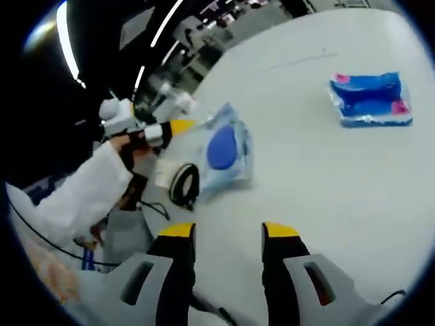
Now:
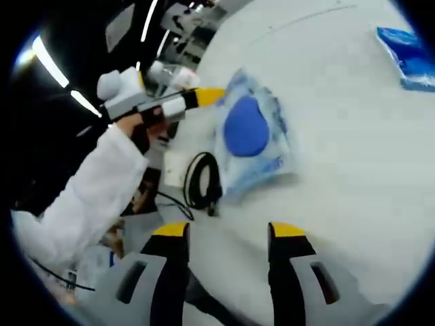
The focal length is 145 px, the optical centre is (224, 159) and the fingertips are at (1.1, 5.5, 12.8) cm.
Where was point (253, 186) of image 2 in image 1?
[220, 189]
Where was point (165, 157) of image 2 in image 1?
[157, 163]
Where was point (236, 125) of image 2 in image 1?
[217, 145]
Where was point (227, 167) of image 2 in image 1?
[205, 176]
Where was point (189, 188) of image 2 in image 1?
[174, 190]
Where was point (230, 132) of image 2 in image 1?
[212, 150]
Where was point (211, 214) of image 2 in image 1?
[189, 209]
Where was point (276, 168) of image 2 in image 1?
[235, 177]
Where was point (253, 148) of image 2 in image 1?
[225, 163]
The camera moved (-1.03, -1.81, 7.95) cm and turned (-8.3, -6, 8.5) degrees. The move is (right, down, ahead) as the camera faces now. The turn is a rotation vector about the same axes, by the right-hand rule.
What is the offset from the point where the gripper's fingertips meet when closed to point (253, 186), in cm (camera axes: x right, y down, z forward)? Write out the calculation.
In image 1: (220, 189)
Lens distortion: small
With the camera's turn undone = (220, 189) rotated by (8.3, 6, -8.5) degrees = (238, 167)
Parallax in y = 167 - 186 = -19 px
Pixels from centre = 167 - 159 = 8 px
Depth = (focal length * move down - pixels from centre * move ahead) / parallax = (145 * (-1.81) - 8 * 7.95) / (-19) = (-262.45 - 63.6) / (-19) = -326.05 / (-19) = 17.2 cm
Right of the camera = (x - centre x) * depth / focal length = (253 - 224) * 17.2 / 145 = 3.4 cm
Down from the camera = (y - centre y) * depth / focal length = (186 - 159) * 17.2 / 145 = 3.2 cm
From the fingertips = (right, down, depth) - fingertips = (3.4, 3.2, 17.2) - (1.1, 5.5, 12.8) = (2.3, -2.3, 4.4) cm
Is that point where the fingertips would close? no
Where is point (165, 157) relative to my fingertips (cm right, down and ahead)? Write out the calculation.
In image 1: (157, 163)
Lens distortion: too large to triangulate
Depth ≈ 32.2 cm
Right of the camera ≈ -14.1 cm
Down from the camera ≈ -0.5 cm
From the fingertips = (right, down, depth) - fingertips = (-14.1, -0.5, 32.2) - (1.1, 5.5, 12.8) = (-15.2, -6.0, 19.4) cm
Is that point where the fingertips would close? no
